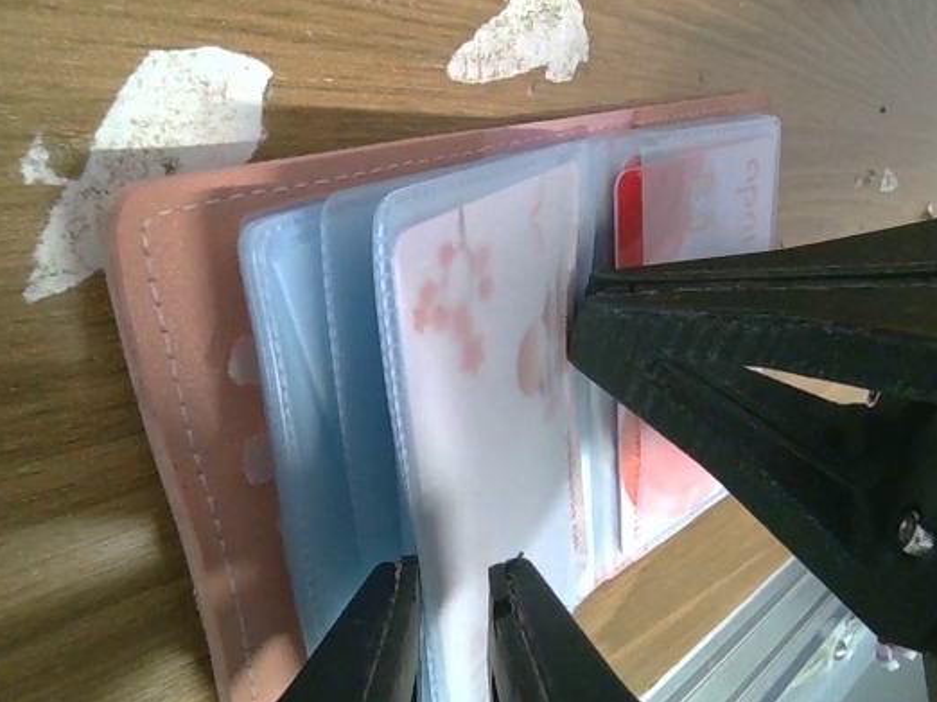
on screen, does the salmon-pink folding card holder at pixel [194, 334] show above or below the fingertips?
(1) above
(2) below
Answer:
1
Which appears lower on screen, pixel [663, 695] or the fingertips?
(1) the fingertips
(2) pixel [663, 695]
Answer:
2
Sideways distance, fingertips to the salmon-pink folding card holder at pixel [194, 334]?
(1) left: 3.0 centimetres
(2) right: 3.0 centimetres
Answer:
1
